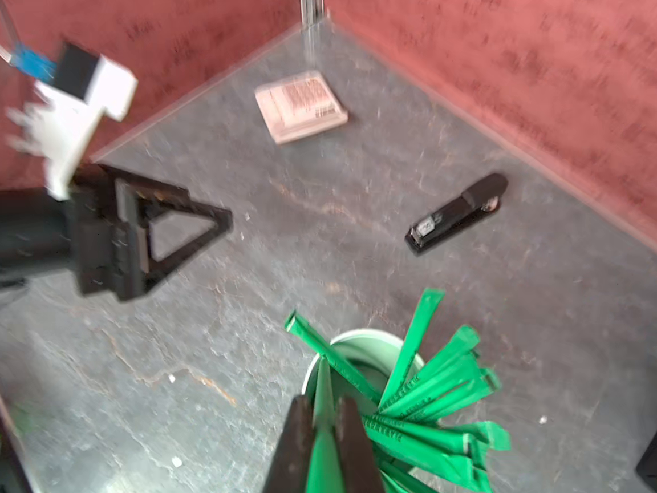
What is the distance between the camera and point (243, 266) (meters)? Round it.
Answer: It's about 0.52 m away.
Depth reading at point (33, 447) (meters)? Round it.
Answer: The depth is 0.44 m.
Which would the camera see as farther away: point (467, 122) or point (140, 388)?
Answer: Point (467, 122) is farther.
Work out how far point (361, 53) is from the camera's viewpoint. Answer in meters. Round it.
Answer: It's about 0.69 m away.
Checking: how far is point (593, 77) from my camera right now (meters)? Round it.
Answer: It's about 0.47 m away.
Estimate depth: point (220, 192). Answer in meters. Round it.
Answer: 0.57 m.
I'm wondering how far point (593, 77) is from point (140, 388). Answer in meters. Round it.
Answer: Straight line: 0.65 m.
